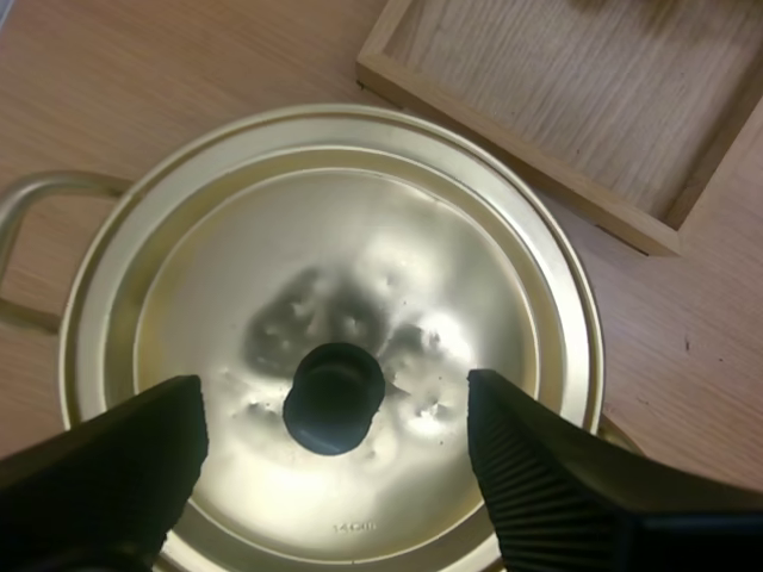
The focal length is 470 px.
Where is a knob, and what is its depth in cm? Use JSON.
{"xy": [334, 392], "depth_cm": 12.0}
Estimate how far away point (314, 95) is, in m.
0.21
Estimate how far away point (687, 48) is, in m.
0.20
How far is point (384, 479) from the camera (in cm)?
15.1
